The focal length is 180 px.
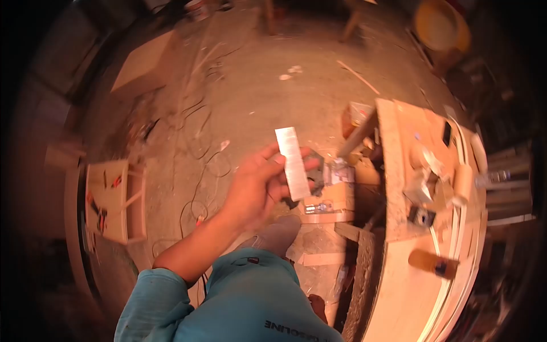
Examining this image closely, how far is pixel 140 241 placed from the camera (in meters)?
1.17

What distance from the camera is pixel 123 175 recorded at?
38.51 inches

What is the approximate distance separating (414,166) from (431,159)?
0.12 m

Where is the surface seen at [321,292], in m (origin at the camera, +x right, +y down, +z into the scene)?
(0.379, 0.971, 1.179)

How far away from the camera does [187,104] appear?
1414 mm

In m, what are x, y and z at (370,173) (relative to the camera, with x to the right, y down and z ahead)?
(0.815, -0.010, 1.348)

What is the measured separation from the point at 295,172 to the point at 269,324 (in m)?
0.23

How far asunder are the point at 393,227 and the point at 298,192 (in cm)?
56.8

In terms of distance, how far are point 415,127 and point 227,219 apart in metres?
0.84

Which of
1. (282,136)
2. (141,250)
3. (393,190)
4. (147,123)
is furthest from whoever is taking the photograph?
(147,123)

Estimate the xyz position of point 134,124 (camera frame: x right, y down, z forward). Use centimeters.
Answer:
(-148.5, -53.8, 133.9)

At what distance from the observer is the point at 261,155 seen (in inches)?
10.32

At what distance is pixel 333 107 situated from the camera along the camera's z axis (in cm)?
148.2

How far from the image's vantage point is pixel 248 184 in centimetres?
22.3

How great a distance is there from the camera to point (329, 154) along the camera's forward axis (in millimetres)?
1381

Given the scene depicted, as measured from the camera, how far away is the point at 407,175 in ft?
1.92

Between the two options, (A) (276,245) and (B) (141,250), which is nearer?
(A) (276,245)

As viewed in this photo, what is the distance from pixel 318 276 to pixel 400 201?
1.00 metres

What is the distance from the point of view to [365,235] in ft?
2.63

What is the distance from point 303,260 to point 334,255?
0.877 ft

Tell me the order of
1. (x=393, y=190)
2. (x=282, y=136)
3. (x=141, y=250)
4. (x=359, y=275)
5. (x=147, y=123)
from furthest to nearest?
(x=147, y=123) → (x=141, y=250) → (x=359, y=275) → (x=393, y=190) → (x=282, y=136)

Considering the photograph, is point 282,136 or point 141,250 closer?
point 282,136

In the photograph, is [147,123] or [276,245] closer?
[276,245]
